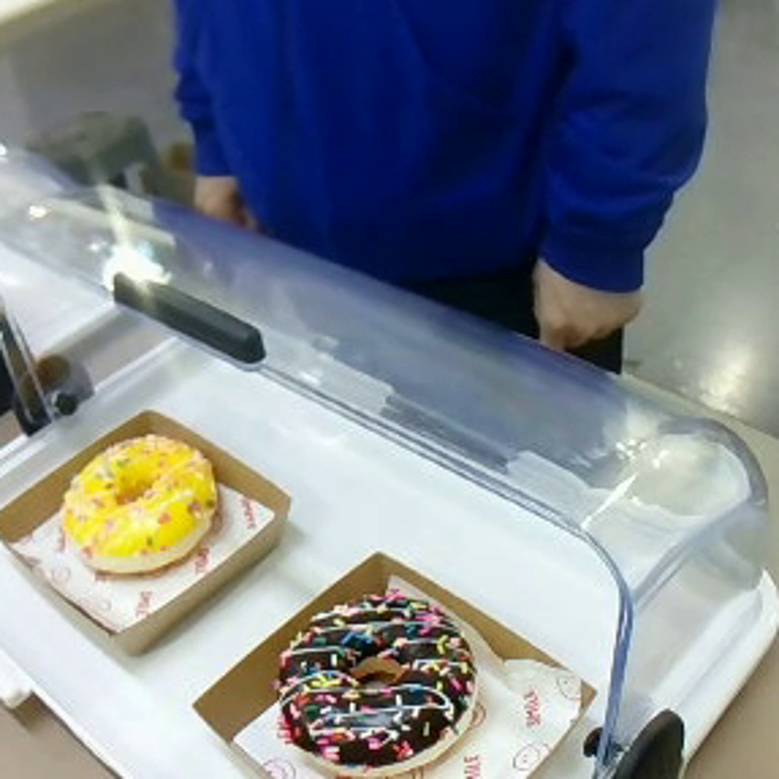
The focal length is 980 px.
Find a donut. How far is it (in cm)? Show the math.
Position in the image: (373, 685)
Edge pixels: (281, 692), (475, 676)
Apparent span = √((475 − 281)² + (692 − 676)²) = 195 px
Physical span ≈ 9.0 cm
Depth = focal length × physical span ÷ apparent span = 980 × 9.0 ÷ 195 = 45.2 cm
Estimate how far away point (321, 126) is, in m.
0.697
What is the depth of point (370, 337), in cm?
39.7
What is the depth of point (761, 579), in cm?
46.7
